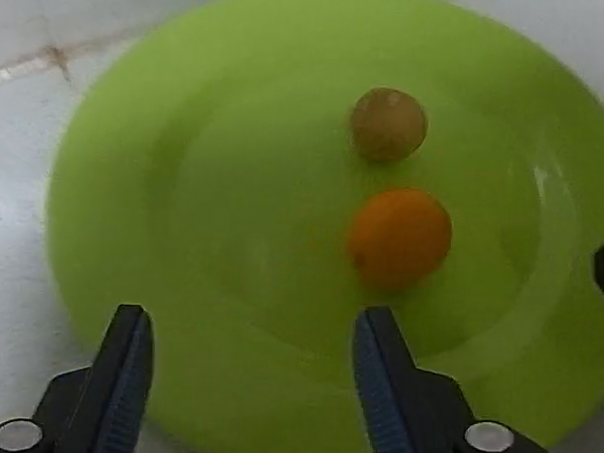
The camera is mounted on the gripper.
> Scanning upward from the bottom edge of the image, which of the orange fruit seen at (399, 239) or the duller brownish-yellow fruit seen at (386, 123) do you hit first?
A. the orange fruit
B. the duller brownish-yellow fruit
A
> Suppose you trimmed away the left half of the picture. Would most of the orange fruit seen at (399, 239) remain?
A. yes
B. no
A
